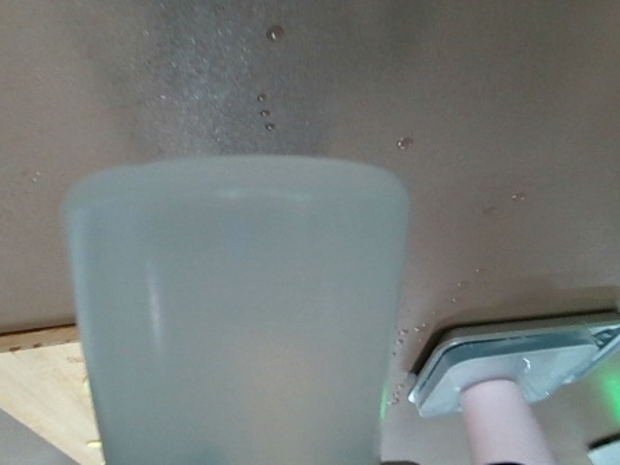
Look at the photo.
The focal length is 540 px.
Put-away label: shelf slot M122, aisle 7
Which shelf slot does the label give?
The label gives shelf slot M122.
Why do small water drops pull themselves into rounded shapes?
Surface tension pulls the water into a shape with as little surface area as possible.
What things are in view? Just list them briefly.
translucent container, flat-headed tool with a pale pink handle, light wooden piece, droplets, brownish-grey surface
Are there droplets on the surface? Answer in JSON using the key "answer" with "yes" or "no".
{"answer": "yes"}
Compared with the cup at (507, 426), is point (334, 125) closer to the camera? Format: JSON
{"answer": true}
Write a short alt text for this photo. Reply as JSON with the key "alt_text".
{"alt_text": "Close view of a cloudy, translucent container over a brownish-grey surface dotted with droplets"}
